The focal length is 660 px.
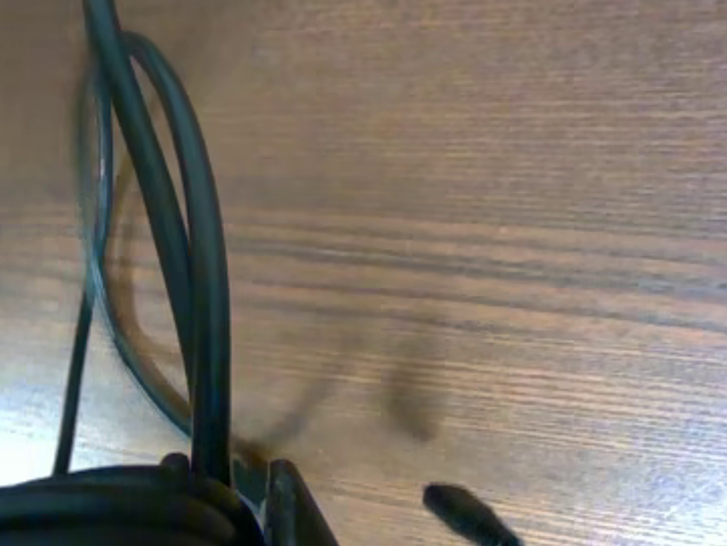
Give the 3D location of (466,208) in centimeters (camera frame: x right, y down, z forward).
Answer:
(3.4, -2.2, 23.6)

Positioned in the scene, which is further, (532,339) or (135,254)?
(135,254)

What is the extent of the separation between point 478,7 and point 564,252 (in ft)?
0.288

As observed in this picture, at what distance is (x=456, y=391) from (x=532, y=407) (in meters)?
0.026

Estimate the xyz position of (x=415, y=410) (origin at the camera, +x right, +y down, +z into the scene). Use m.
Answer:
(0.018, 0.050, 0.246)

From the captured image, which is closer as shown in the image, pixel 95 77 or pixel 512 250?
pixel 512 250

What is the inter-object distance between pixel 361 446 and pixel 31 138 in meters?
0.190

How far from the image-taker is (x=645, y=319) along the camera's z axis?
0.754 feet

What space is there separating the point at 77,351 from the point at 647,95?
23.6 cm

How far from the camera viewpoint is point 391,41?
23.5 cm

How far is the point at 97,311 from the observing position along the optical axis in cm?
26.6

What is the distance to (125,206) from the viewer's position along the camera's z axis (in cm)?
26.0

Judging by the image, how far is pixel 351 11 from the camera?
23.7 cm

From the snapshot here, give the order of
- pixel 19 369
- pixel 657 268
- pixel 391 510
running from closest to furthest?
1. pixel 657 268
2. pixel 391 510
3. pixel 19 369

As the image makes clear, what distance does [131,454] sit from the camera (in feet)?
0.885

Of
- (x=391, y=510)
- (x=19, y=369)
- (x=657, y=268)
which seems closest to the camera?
(x=657, y=268)

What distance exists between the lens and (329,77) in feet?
0.789

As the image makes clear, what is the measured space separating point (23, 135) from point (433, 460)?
21.7 centimetres

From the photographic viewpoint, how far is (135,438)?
10.58 inches

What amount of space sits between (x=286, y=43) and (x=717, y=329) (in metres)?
0.173

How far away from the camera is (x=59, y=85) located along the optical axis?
26.0cm

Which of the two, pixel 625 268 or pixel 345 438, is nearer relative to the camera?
pixel 625 268

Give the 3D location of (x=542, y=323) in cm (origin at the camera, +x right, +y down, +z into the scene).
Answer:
(5.9, 1.7, 23.6)
